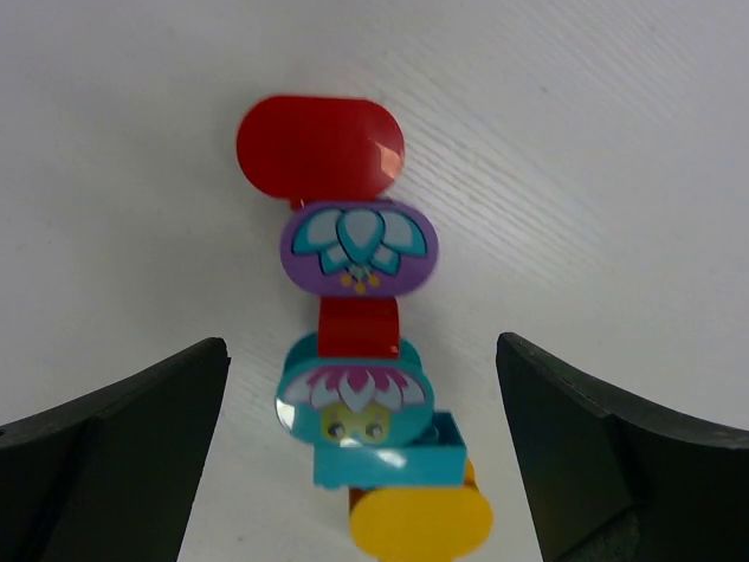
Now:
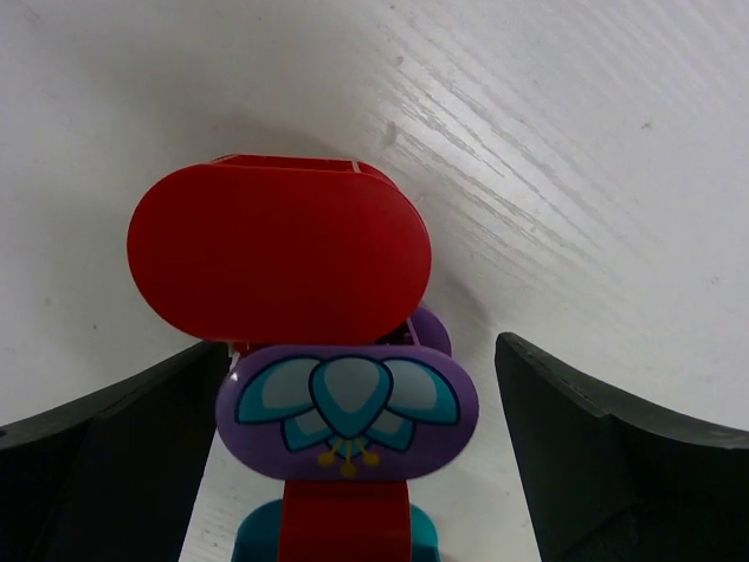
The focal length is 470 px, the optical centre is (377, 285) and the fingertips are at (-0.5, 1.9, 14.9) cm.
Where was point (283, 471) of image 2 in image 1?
[320, 289]
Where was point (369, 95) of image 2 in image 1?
[367, 74]
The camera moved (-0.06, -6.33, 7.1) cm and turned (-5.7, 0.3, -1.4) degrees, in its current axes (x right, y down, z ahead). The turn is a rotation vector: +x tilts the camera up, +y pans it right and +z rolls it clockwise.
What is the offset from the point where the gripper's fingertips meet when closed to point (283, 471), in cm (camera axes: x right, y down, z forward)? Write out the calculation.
In image 1: (320, 289)
Lens distortion: small
Without the rotation = (320, 289) rotated by (5.7, -0.3, 1.4) degrees = (318, 241)
Shift in y = 241 - 471 = -230 px
Pixels from centre = 241 - 285 = -44 px
Depth = (focal length * move down - pixels from centre * move ahead) / shift = (470 * (-6.33) - (-44) * 7.1) / (-230) = (-2975.1 - (-312.4)) / (-230) = -2662.7 / (-230) = 11.6 cm
Right of the camera = (x - centre x) * depth / focal length = (283 - 377) * 11.6 / 470 = -2.3 cm
Down from the camera = (y - centre y) * depth / focal length = (471 - 285) * 11.6 / 470 = 4.6 cm
From the fingertips = (right, down, depth) - fingertips = (-2.3, 4.6, 11.6) - (-0.5, 1.9, 14.9) = (-1.8, 2.7, -3.3) cm
Between the fingers? maybe
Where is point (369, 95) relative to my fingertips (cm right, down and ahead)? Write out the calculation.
In image 1: (367, 74)
Lens distortion: small
Without the rotation = (367, 74) rotated by (5.7, -0.3, 1.4) degrees = (370, 15)
Shift in y = 15 - 95 = -80 px
Pixels from centre = 15 - 285 = -270 px
Depth = (focal length * move down - pixels from centre * move ahead) / shift = (470 * (-6.33) - (-270) * 7.1) / (-80) = (-2975.1 - (-1917)) / (-80) = -1058.1 / (-80) = 13.2 cm
Right of the camera = (x - centre x) * depth / focal length = (369 - 377) * 13.2 / 470 = -0.2 cm
Down from the camera = (y - centre y) * depth / focal length = (95 - 285) * 13.2 / 470 = -5.3 cm
From the fingertips = (right, down, depth) - fingertips = (-0.2, -5.3, 13.2) - (-0.5, 1.9, 14.9) = (0.3, -7.2, -1.7) cm
Between the fingers? no
